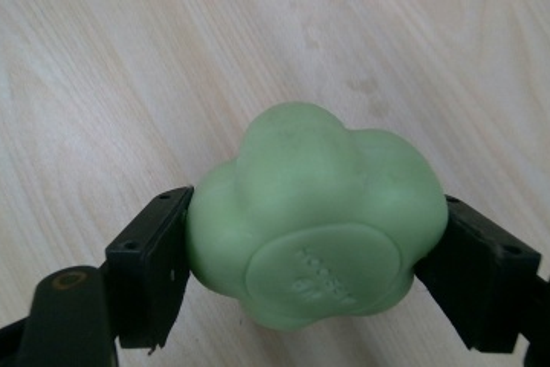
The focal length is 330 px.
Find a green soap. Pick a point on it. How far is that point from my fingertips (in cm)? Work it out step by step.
Where the fingertips would meet: pixel (296, 202), depth ≈ 11.2 cm
Green soap: pixel (318, 213), depth ≈ 6.5 cm
Forward = object depth - fingertip depth = 6.5 - 11.2 = -4.7 cm
Right of the fingertips ≈ 0.1 cm
Down from the fingertips ≈ -0.1 cm
Straight-line distance = √(forward² + right² + down²) = √((-4.7)² + 0.1² + (-0.1)²) = 4.7 cm
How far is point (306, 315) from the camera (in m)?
0.080
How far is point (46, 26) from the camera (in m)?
0.129
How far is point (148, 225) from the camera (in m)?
0.074
